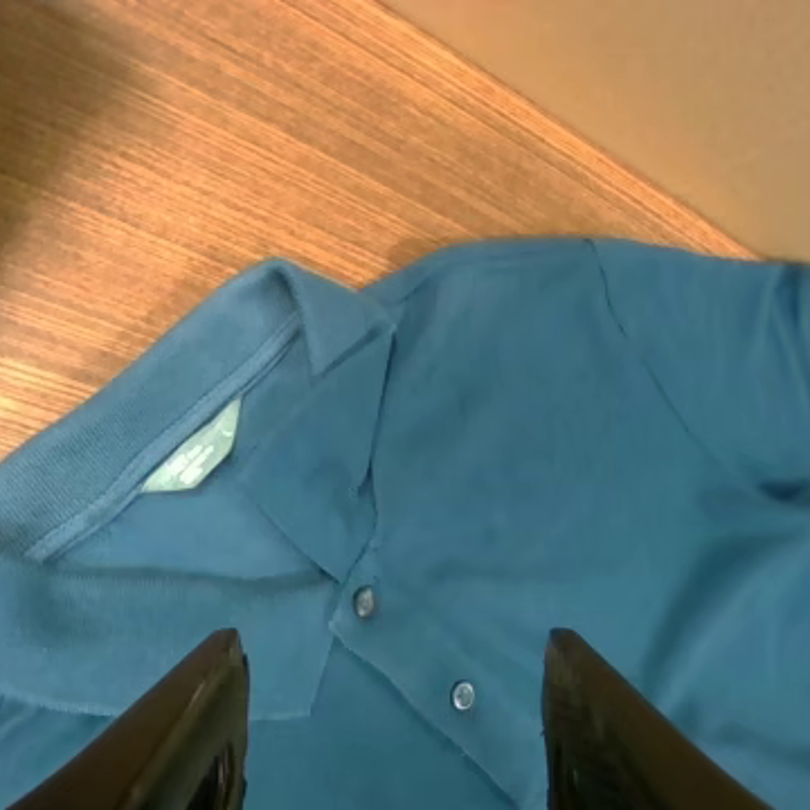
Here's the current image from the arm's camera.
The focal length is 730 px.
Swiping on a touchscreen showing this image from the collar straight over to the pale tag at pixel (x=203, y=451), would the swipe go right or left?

right

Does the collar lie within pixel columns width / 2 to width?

no

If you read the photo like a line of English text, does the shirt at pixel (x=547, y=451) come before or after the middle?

after

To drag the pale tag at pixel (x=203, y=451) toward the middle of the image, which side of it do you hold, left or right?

right

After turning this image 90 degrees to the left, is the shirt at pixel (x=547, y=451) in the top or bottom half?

top

